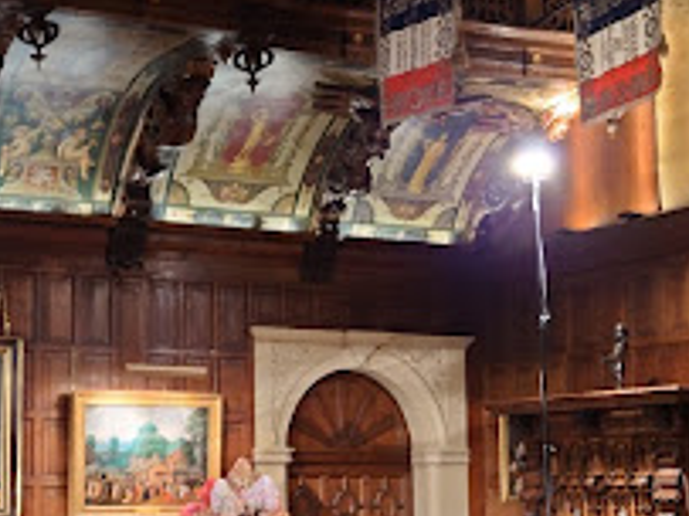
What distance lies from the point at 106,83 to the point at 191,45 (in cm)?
78

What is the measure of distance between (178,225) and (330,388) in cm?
172

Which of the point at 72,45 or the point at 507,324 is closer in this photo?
the point at 72,45

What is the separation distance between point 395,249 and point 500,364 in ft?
3.73

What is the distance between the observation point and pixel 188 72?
29.9 ft

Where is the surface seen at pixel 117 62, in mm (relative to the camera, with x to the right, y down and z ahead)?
(-1429, -1223, 9283)

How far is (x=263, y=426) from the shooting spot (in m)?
10.3

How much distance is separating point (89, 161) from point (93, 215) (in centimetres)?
40

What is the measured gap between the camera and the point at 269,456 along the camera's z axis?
10.3m

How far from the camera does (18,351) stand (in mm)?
9399

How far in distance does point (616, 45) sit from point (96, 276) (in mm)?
3708

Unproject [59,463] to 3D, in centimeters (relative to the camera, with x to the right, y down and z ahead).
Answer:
(-187, 135, 958)

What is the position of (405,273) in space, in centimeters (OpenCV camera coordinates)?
(44, 12, 1108)

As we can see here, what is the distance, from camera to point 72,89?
374 inches

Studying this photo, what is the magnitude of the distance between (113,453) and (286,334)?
1.56 m

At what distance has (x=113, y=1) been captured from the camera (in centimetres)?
834

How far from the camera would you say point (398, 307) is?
1108 centimetres

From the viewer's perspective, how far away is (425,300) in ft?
36.8

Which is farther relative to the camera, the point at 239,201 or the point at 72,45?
the point at 239,201

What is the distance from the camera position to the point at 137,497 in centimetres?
975
